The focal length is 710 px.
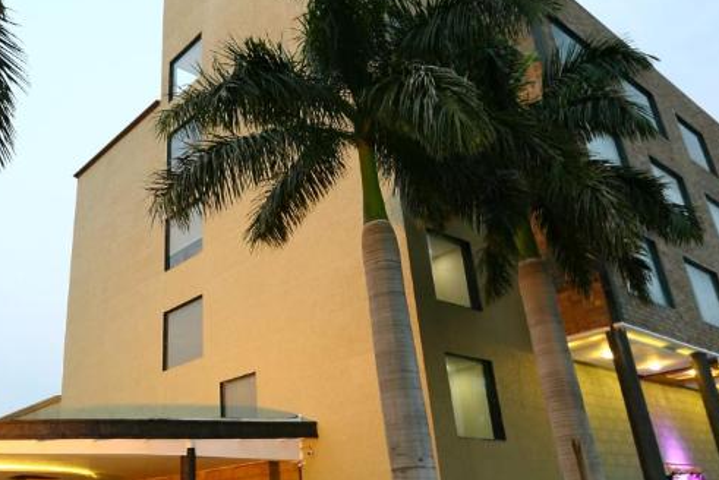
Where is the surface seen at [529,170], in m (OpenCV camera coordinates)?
(2.72, -1.16, 12.14)

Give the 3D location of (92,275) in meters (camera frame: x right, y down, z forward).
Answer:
(-10.08, 1.36, 25.67)

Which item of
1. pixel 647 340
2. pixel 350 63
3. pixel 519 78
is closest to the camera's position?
pixel 350 63

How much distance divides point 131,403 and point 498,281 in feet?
43.2

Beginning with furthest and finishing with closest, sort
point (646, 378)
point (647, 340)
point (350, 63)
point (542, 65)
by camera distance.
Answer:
1. point (646, 378)
2. point (647, 340)
3. point (542, 65)
4. point (350, 63)

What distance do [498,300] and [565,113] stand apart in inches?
244

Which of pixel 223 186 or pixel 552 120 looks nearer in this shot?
pixel 223 186

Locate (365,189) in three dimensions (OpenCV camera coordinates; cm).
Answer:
(4, -76, 1057)

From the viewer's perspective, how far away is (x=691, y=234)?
48.7 feet

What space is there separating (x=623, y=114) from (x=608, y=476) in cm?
1066

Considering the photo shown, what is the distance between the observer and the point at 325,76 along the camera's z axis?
10273mm

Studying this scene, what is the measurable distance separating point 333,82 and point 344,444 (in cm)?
882

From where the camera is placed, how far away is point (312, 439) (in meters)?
16.6

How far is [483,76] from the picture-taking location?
469 inches

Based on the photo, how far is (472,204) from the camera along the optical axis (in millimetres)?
12493

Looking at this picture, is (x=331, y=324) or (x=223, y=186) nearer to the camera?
(x=223, y=186)

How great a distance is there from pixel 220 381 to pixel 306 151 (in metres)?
10.8

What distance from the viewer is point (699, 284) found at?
23706 millimetres

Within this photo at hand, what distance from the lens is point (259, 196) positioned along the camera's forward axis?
18833 millimetres

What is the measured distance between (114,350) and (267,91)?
54.2 ft

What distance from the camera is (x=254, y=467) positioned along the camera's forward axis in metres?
18.0

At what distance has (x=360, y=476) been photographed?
613 inches

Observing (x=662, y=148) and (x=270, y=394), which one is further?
(x=662, y=148)
